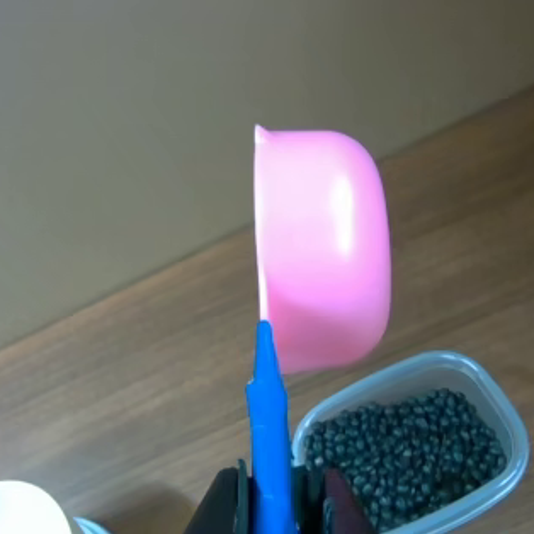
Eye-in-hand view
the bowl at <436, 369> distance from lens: 43 centimetres
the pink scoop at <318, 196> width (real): 3 centimetres
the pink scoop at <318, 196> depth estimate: 13 centimetres
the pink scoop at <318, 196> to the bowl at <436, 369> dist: 33 centimetres
